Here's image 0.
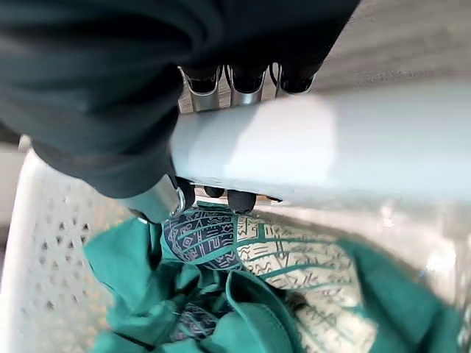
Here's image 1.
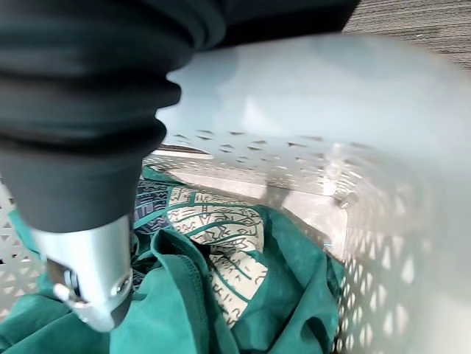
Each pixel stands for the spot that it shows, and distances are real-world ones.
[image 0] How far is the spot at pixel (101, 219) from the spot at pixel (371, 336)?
173 mm or so.
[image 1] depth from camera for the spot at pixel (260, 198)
Close to 239 mm.
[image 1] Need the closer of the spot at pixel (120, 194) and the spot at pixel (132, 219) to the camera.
The spot at pixel (120, 194), it seems.
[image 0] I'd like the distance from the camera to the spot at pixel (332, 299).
I'd say 102 mm.
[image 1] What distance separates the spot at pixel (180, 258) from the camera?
154 mm or so.
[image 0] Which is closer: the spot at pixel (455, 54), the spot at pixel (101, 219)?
The spot at pixel (101, 219) is the nearer one.
